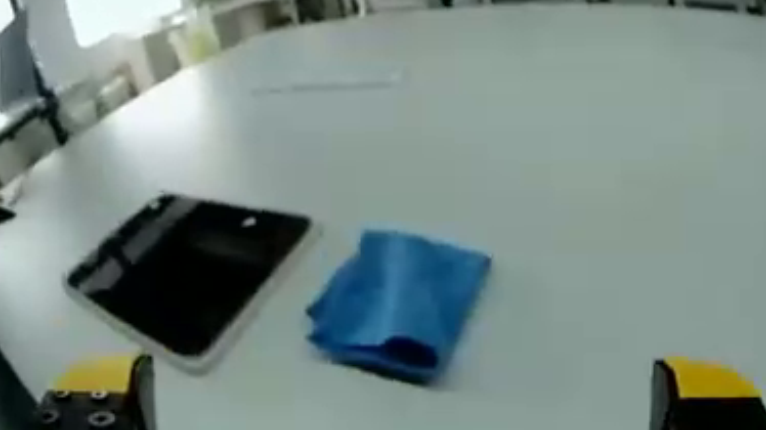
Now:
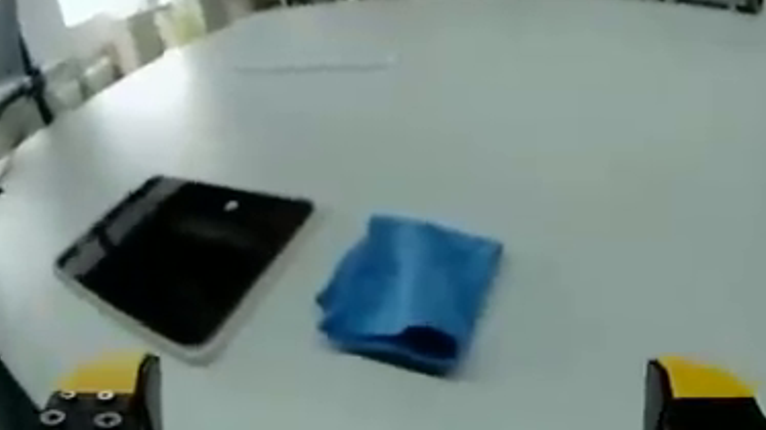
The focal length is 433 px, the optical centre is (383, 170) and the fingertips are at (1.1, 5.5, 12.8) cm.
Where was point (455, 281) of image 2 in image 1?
[439, 293]
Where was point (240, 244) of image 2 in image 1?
[248, 260]
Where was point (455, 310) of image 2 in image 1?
[437, 321]
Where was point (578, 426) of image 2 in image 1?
out of view
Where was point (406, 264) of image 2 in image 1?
[392, 278]
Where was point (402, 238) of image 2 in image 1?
[390, 252]
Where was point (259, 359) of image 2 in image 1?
[254, 369]
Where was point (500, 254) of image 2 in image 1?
[488, 266]
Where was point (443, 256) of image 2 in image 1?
[429, 270]
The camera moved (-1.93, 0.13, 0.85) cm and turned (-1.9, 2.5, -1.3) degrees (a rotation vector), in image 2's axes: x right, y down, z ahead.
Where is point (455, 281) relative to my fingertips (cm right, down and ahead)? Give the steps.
Match in image 1: (439, 293)
Lens distortion: small
Corrected for the turn = (439, 293) rotated by (1.9, -2.5, 1.3) degrees = (417, 278)
Parallax in x = 417 − 455 = -38 px
Pixels from centre = 417 − 383 = 34 px
Depth = (focal length × move right − pixels from centre × move ahead) / parallax = (433 × (-1.93) − 34 × 0.85) / (-38) = (-835.69 − 28.9) / (-38) = -864.59 / (-38) = 22.8 cm
Right of the camera ≈ 3.9 cm
Down from the camera ≈ 6.1 cm
Offset = (right, down, depth) − fingertips = (3.9, 6.1, 22.8) − (1.1, 5.5, 12.8) = (2.8, 0.6, 10.0) cm
If I closed now, would that point be between the fingertips? no
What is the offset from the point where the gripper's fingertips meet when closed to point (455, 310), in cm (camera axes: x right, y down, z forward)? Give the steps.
Match in image 1: (437, 321)
Lens distortion: small
Corrected for the turn = (437, 321) rotated by (1.9, -2.5, 1.3) degrees = (414, 305)
Parallax in x = 414 − 455 = -41 px
Pixels from centre = 414 − 383 = 31 px
Depth = (focal length × move right − pixels from centre × move ahead) / parallax = (433 × (-1.93) − 31 × 0.85) / (-41) = (-835.69 − 26.35) / (-41) = -862.04 / (-41) = 21.0 cm
Right of the camera ≈ 3.6 cm
Down from the camera ≈ 7.1 cm
Offset = (right, down, depth) − fingertips = (3.6, 7.1, 21.0) − (1.1, 5.5, 12.8) = (2.5, 1.6, 8.2) cm
If I closed now, would that point be between the fingertips? no
